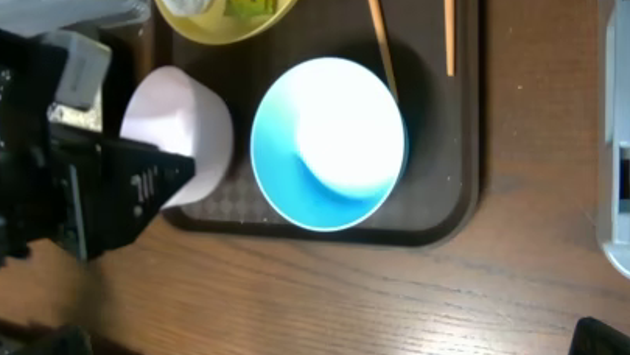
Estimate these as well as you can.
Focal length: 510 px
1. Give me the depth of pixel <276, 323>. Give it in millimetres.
427
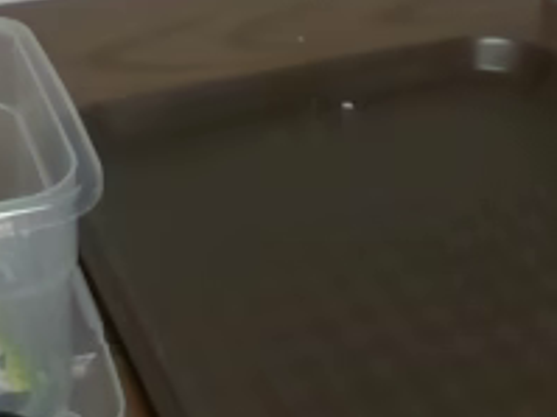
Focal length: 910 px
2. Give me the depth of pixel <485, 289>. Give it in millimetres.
380
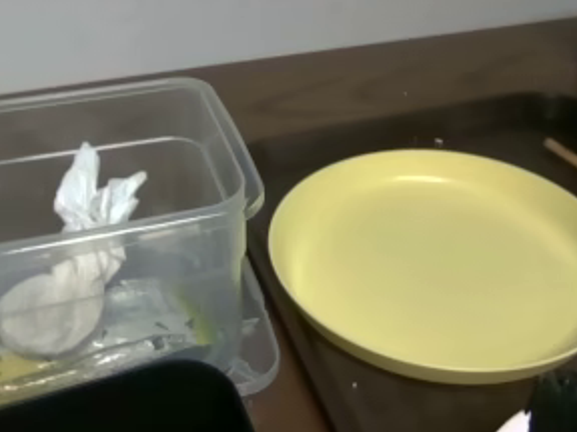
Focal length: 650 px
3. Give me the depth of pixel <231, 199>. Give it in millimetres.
245
